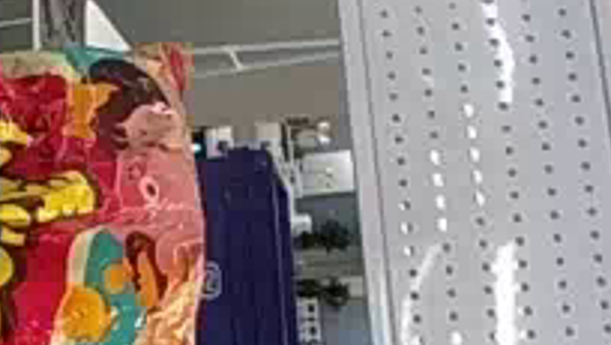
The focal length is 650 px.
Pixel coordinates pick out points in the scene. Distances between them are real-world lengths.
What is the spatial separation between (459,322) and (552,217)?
3.98 inches

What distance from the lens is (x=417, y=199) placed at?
493 mm

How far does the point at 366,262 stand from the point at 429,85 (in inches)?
5.55

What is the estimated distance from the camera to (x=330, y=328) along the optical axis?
9150 millimetres

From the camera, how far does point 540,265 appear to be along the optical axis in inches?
18.98

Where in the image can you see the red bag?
(151, 172)

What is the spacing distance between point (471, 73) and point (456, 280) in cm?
15.4

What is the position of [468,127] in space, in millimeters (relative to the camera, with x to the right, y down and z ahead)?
(118, -32, 502)

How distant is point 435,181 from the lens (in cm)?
49.8

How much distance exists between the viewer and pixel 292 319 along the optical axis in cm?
141.5

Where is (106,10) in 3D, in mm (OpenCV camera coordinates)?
(-746, -605, 2384)

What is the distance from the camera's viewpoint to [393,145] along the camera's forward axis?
0.500 m

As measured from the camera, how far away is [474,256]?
485 mm

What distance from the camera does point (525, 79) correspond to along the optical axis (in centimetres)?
50.9

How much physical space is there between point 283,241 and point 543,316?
0.945m
